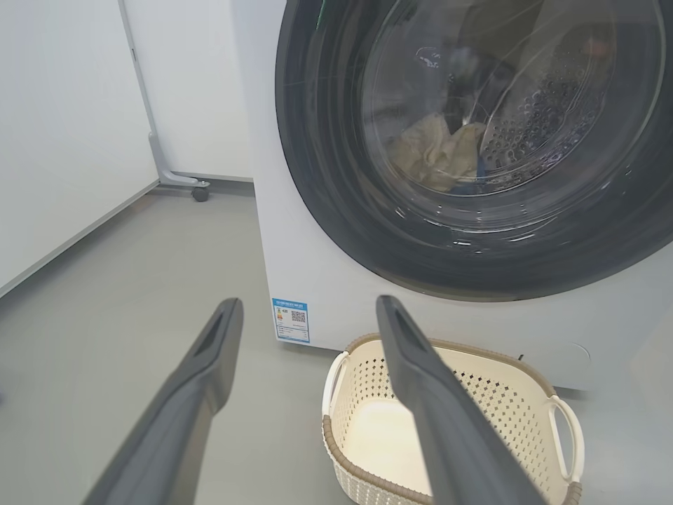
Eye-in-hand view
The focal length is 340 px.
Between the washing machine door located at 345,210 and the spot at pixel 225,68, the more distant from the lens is the spot at pixel 225,68.
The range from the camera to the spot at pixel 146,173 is 108.9 centimetres.
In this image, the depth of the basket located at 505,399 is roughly 46.1 centimetres.
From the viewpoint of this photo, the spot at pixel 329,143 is 43.2 centimetres away.
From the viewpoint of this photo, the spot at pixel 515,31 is 37.9 centimetres away.
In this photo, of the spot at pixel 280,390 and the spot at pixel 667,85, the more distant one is the spot at pixel 280,390.
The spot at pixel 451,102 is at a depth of 43.8 centimetres.
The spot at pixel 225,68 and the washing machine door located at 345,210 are 71.9 centimetres apart.
